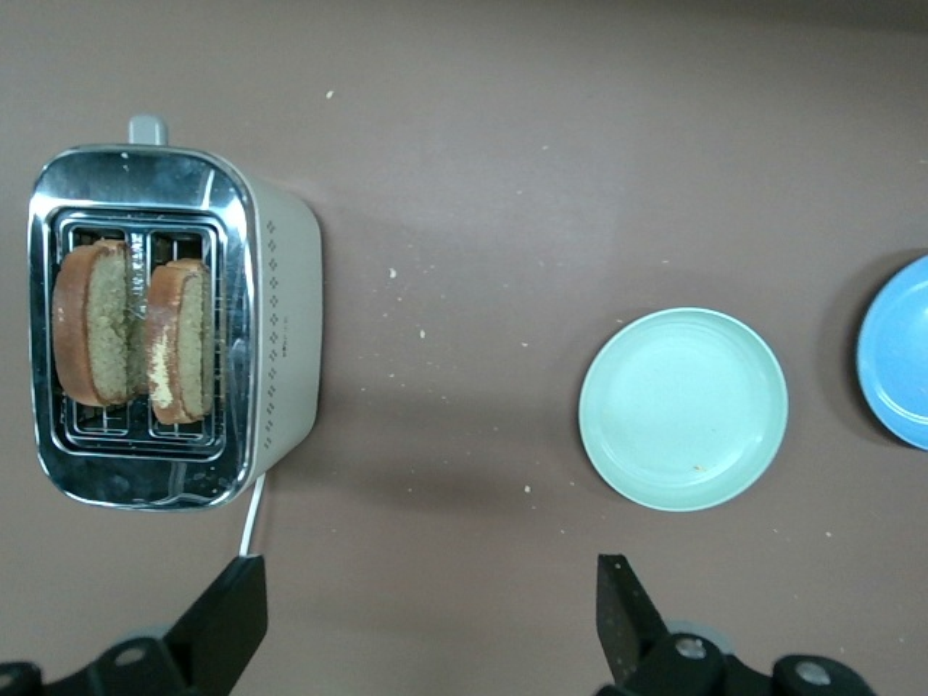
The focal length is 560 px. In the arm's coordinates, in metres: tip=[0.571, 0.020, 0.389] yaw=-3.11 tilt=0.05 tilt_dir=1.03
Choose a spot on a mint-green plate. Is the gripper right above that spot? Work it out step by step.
Mint-green plate: pixel (685, 402)
Where the gripper would land: (470, 365)
Error right in the image ≈ 0.209 m
Error up in the image ≈ -0.039 m
Image right, in the arm's axes = (cos(yaw), sin(yaw)) = (cos(-3.11), sin(-3.11)) = (-1.000, -0.032)
Image up, in the arm's axes = (-sin(yaw), cos(yaw)) = (0.032, -1.000)
Move = error right × image right + error up × image up = 0.209 × (-1.000, -0.032) + (-0.039) × (0.032, -1.000) = (-0.210, 0.032) m
Goal = tip + move = (0.571, 0.020) + (-0.210, 0.032) = (0.361, 0.052) m
Distance to move = √((-0.210)² + 0.032²) = 0.212 m
Lined up (within 0.02 m)? 0.212 ≥ 0.02, so no
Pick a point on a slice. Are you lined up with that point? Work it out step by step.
Slice: pixel (179, 322)
Where the gripper would land: (470, 365)
Error right in the image ≈ -0.165 m
Error up in the image ≈ 0.061 m
Image right, in the arm's axes = (cos(yaw), sin(yaw)) = (cos(-3.11), sin(-3.11)) = (-1.000, -0.032)
Image up, in the arm's axes = (-sin(yaw), cos(yaw)) = (0.032, -1.000)
Move = error right × image right + error up × image up = -0.165 × (-1.000, -0.032) + 0.061 × (0.032, -1.000) = (0.167, -0.056) m
Goal = tip + move = (0.571, 0.020) + (0.167, -0.056) = (0.738, -0.036) m
Distance to move = √(0.167² + (-0.056)²) = 0.176 m
Lined up (within 0.02 m)? 0.176 ≥ 0.02, so no
